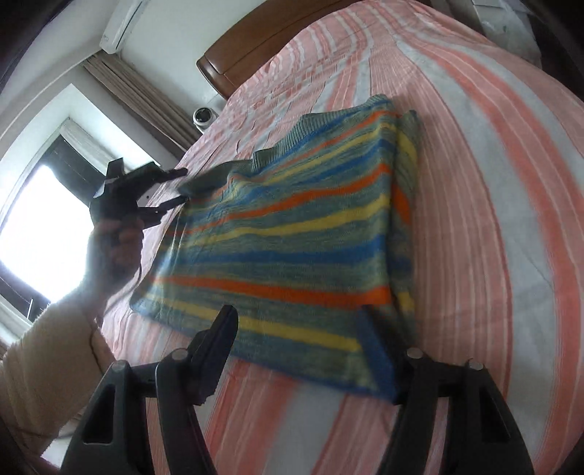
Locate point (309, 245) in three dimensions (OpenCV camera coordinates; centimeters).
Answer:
(0.9, -0.4, 14.6)

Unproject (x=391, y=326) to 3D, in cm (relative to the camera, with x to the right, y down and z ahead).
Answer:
(4.0, 3.1, 8.4)

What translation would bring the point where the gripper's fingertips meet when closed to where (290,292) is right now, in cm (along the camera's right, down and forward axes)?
(-0.4, -1.2, 0.6)

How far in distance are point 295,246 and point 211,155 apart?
0.523 metres

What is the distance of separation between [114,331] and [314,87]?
705mm

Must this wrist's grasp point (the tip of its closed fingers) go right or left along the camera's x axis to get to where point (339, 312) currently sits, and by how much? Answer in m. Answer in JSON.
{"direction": "right", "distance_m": 0.022}

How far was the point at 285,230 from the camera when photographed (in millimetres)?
169

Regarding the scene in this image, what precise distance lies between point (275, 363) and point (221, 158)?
471 mm

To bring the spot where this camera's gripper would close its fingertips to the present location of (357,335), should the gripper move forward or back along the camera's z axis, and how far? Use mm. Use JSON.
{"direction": "back", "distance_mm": 32}

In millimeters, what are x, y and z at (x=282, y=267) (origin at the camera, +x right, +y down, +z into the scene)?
(-8, 10, 151)

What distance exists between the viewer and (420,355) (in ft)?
0.218

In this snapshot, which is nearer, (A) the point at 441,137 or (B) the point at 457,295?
(B) the point at 457,295

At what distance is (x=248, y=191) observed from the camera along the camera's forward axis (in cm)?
23.2

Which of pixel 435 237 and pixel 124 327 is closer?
pixel 435 237

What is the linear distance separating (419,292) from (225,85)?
2.091 metres

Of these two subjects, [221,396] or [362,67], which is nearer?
[221,396]

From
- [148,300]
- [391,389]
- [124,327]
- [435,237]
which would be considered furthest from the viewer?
[124,327]

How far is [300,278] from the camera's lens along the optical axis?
0.448ft

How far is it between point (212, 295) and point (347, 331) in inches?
4.82

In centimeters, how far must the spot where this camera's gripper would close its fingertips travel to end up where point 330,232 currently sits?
5.4

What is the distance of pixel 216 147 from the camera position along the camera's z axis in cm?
60.1

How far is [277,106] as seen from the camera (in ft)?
1.569

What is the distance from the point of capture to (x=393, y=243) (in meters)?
0.109

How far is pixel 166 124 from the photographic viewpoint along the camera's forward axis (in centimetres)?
183.3

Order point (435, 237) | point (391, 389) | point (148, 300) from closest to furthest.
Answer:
point (391, 389), point (435, 237), point (148, 300)

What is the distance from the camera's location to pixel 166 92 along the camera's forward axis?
1.691m

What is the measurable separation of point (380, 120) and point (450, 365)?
0.602 ft
